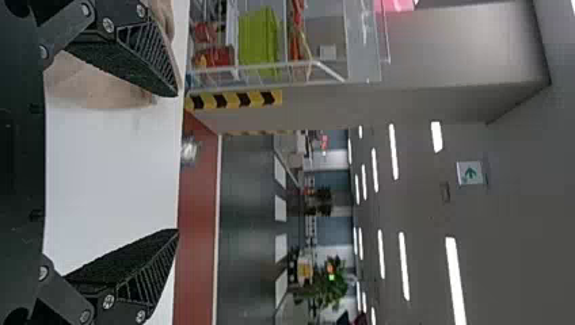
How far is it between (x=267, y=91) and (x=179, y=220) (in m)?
1.188

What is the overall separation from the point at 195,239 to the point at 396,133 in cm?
493.6

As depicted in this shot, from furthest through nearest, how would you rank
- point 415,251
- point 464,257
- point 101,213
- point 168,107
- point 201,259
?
point 415,251 → point 464,257 → point 201,259 → point 168,107 → point 101,213

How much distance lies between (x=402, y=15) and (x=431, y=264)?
3705 mm

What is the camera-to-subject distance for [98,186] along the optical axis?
0.362m

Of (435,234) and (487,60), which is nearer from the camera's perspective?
(487,60)

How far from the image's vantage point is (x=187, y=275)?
7.512ft

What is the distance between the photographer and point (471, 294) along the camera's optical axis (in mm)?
3277

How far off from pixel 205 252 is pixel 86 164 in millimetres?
2533

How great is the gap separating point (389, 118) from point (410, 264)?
3.981 m

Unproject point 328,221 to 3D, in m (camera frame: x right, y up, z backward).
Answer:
(1.395, -2.278, -11.146)

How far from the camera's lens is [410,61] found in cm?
217.9

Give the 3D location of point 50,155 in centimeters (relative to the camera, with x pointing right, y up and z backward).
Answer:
(-24.8, 0.6, -30.0)

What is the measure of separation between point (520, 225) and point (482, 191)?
23.57 inches

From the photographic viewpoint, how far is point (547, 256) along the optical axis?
2146mm

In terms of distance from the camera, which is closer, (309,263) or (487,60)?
(487,60)

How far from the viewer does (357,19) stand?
1.803 m

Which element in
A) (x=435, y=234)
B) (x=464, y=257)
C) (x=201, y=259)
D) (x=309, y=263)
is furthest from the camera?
(x=309, y=263)

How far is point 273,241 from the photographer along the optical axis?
6.147m

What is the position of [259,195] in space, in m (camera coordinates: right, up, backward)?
(-0.556, -0.594, -5.090)

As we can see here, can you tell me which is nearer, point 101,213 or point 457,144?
point 101,213

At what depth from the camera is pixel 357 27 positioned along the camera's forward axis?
179.4cm

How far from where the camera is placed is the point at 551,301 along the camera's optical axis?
6.963 feet
